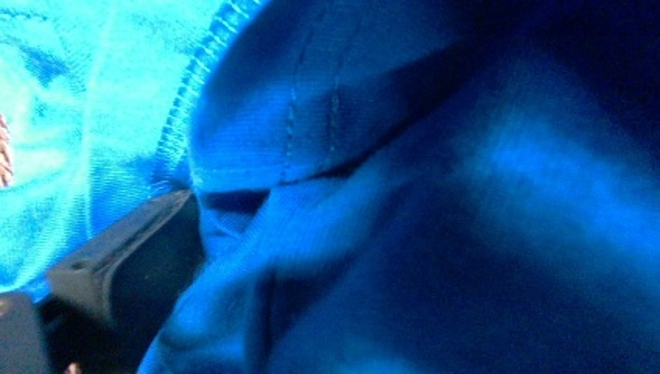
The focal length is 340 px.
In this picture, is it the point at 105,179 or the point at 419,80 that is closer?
the point at 419,80

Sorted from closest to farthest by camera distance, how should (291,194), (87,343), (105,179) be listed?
(87,343) < (291,194) < (105,179)

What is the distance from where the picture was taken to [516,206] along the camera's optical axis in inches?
2.65

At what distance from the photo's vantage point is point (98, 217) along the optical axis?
111 mm

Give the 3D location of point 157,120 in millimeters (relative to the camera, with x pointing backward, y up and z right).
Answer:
(-103, 20, -53)

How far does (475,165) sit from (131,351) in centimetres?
7.8

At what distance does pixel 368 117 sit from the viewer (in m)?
0.079

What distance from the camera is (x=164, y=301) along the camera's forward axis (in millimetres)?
74

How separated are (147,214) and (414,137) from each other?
0.214ft

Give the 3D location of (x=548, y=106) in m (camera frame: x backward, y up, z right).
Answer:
(-0.071, 0.017, 0.046)

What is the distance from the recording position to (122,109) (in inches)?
4.19

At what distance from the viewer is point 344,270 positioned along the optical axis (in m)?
0.072

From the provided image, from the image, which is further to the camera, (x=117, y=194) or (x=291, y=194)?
(x=117, y=194)

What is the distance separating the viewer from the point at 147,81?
10.3 centimetres

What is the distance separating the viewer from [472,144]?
0.238 feet

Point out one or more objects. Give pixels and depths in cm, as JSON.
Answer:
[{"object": "blue cloth", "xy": [389, 194], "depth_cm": 7.6}]

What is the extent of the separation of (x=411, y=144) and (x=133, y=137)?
0.085 meters
